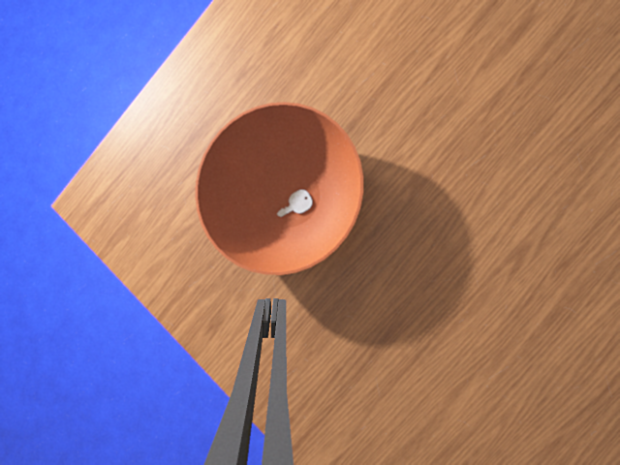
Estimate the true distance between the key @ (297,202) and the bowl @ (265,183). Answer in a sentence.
I'd say 5.0 cm.

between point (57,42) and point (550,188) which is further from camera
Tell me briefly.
Farther: point (57,42)

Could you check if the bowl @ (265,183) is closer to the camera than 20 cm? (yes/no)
No.

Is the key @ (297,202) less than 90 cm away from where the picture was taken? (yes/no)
Yes.

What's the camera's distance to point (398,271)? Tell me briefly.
About 46.9 cm from the camera.

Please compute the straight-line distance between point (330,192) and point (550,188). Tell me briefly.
Roughly 24.4 cm in a straight line.

